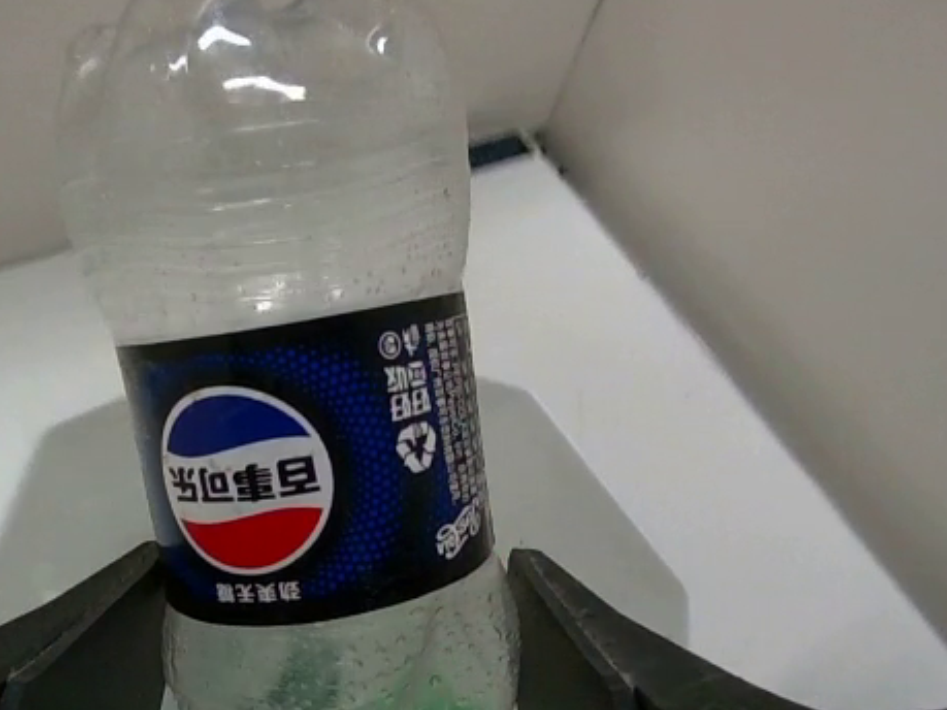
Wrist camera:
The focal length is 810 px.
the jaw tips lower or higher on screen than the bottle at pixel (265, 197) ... lower
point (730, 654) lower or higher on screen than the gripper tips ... lower
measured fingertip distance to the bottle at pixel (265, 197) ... 2.7 inches
